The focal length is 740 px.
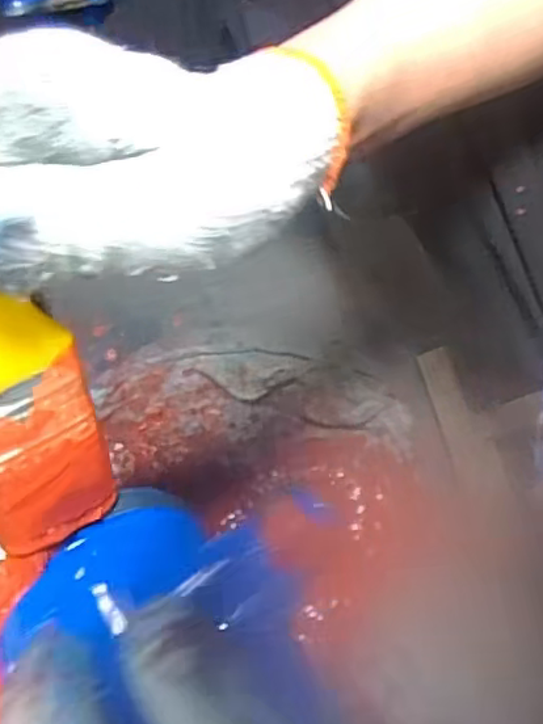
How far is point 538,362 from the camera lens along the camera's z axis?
478 millimetres

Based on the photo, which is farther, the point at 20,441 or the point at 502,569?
the point at 502,569

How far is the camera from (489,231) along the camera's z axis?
420mm

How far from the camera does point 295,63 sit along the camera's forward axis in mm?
223

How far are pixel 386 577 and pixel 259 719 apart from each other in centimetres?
50.3

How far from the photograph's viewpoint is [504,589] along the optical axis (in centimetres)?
62.4

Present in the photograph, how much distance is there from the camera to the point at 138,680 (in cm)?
16.3

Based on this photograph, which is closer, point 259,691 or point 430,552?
point 259,691

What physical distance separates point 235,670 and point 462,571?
1.665 feet

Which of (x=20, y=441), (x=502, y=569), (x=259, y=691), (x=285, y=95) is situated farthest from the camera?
(x=502, y=569)

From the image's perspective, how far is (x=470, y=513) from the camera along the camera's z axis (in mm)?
650

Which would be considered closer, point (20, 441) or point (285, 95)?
point (20, 441)

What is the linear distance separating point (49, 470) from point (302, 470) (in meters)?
0.485

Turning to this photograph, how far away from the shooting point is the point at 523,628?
60.8 cm

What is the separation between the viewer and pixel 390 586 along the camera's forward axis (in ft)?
2.085

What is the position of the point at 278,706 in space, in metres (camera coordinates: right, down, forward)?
(0.001, 0.073, 0.163)

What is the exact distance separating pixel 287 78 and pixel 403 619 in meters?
0.508

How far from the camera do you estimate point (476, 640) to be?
60.9 cm

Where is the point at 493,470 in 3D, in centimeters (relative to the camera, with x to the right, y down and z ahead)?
(18.8, 9.1, 65.9)

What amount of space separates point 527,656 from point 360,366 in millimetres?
267

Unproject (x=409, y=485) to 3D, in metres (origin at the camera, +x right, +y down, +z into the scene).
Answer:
(0.118, 0.106, 0.664)

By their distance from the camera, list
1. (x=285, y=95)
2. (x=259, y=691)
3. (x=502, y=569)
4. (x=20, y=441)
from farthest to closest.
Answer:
(x=502, y=569), (x=285, y=95), (x=20, y=441), (x=259, y=691)

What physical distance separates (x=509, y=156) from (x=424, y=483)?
34.5cm
